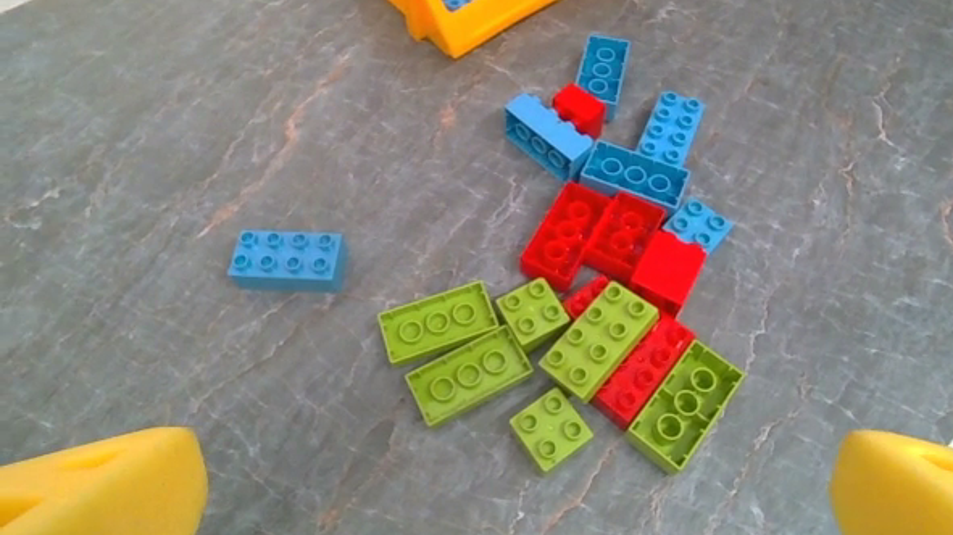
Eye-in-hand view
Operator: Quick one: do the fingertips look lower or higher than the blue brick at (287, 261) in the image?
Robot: lower
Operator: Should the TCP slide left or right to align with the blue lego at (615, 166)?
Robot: right
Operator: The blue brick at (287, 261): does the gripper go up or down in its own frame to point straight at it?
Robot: down
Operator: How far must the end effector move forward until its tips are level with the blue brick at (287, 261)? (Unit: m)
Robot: 0.257 meters
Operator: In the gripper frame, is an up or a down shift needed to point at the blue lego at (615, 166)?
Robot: down
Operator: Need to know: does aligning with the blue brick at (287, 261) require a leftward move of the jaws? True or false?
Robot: true
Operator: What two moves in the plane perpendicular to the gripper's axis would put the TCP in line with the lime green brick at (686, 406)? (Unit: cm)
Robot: right 9.1 centimeters, then down 16.4 centimeters
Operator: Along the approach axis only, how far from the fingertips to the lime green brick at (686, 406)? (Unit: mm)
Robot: 195 millimeters
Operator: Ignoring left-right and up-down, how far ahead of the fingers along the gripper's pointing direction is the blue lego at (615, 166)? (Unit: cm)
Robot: 31.8 centimeters
